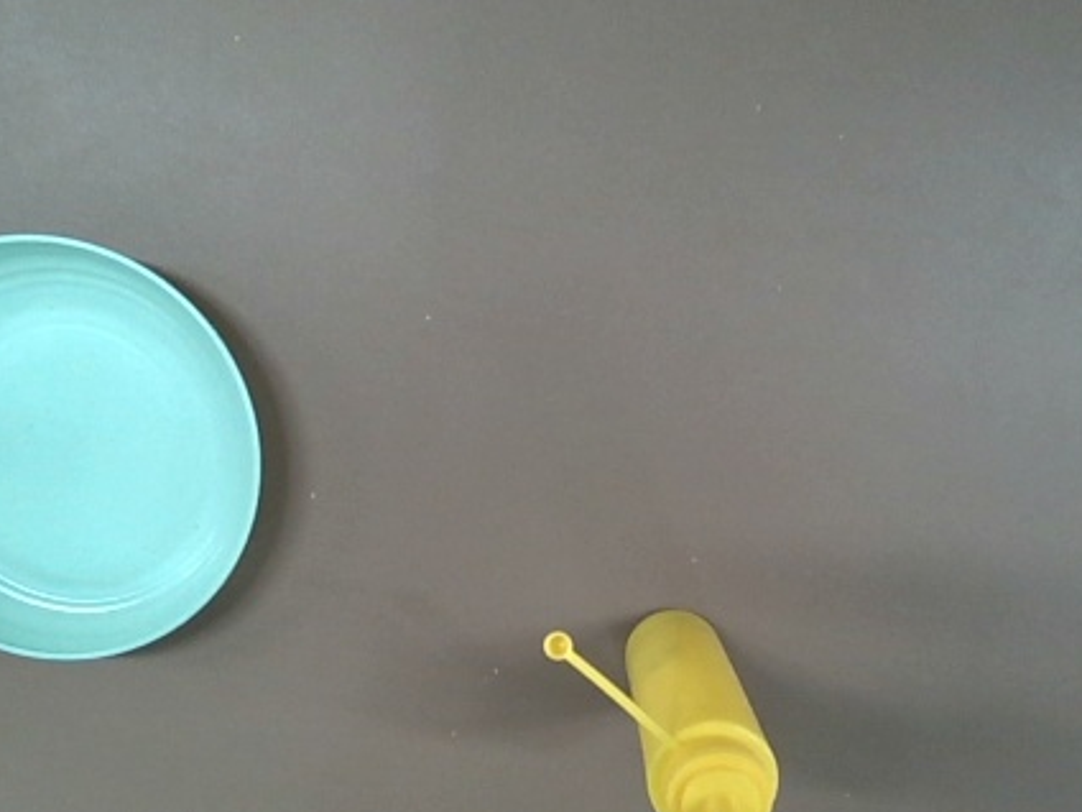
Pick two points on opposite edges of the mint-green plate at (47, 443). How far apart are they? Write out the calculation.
Actual size ≈ 19.6 cm
Edge pixels: (47, 238), (47, 657)
Apparent size = 657 - 238 = 419 px
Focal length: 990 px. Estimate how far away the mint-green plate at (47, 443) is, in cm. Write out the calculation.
Depth = focal length · actual size / apparent size = 990 · 19.6 / 419 = 46.3 cm
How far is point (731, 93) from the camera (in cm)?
44.3
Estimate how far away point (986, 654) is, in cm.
48.8
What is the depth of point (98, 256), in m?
0.436
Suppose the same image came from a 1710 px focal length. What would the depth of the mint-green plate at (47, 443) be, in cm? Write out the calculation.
Depth = focal length · actual size / apparent size = 1710 · 19.6 / 419 = 80.0 cm
